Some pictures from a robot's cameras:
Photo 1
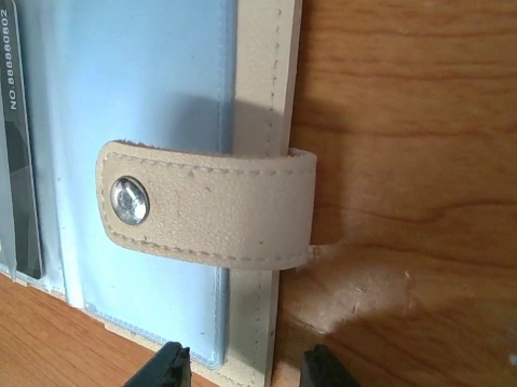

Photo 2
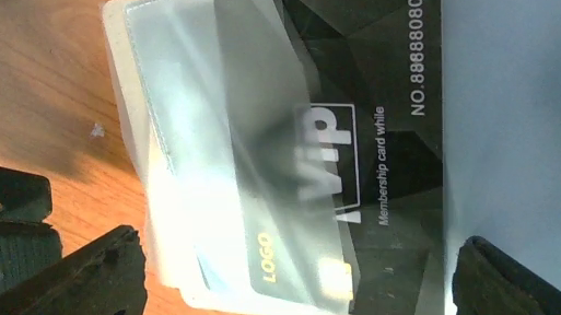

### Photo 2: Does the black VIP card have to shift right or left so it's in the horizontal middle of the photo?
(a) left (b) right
a

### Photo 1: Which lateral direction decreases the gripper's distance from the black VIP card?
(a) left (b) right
a

